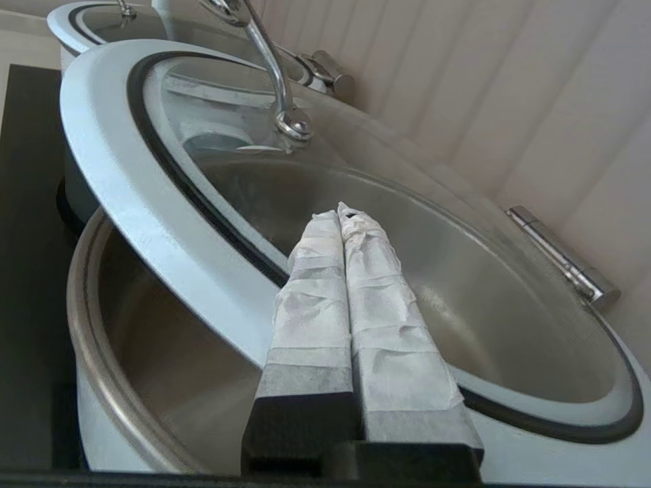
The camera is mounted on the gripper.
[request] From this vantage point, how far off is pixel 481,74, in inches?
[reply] about 18.5 in
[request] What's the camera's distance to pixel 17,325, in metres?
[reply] about 0.297 m
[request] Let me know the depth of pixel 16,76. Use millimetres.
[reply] about 605 mm
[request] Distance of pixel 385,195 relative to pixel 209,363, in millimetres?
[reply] about 196 mm
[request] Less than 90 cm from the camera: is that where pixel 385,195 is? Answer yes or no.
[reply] yes
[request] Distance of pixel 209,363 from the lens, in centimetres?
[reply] about 31.3 cm
